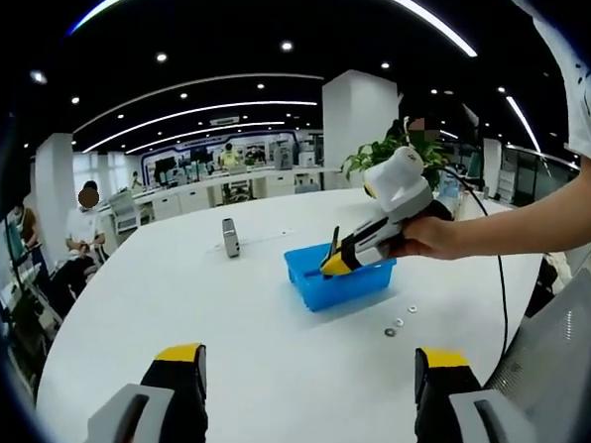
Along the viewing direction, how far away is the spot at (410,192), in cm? 20.1 cm
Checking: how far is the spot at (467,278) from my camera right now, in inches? 12.2 in
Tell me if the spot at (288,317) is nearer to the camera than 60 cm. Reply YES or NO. YES
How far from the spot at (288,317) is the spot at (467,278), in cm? 36.7 cm
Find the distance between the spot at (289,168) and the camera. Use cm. 331.2 cm
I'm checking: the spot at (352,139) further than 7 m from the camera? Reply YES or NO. NO
